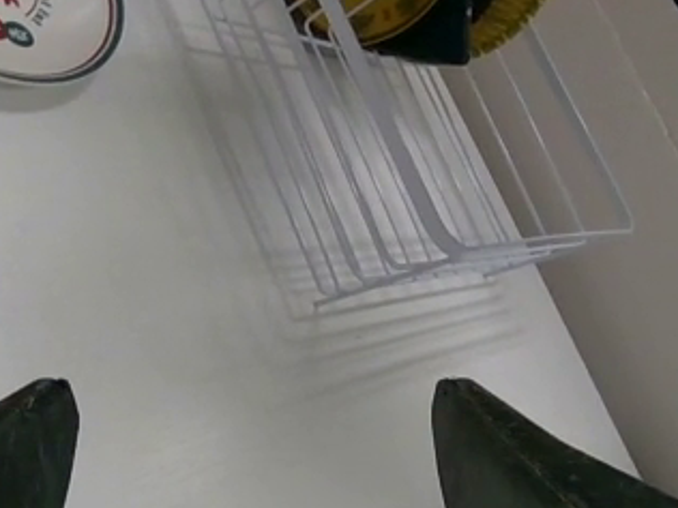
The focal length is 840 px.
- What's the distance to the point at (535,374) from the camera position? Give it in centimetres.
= 68.8
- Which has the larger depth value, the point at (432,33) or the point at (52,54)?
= point at (432,33)
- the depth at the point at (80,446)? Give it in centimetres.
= 34.0
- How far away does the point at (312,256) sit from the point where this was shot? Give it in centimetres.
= 53.2
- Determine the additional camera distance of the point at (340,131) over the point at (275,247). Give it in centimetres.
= 12.3
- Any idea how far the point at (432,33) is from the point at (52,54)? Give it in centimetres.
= 27.4
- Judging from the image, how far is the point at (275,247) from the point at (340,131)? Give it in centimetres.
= 15.5
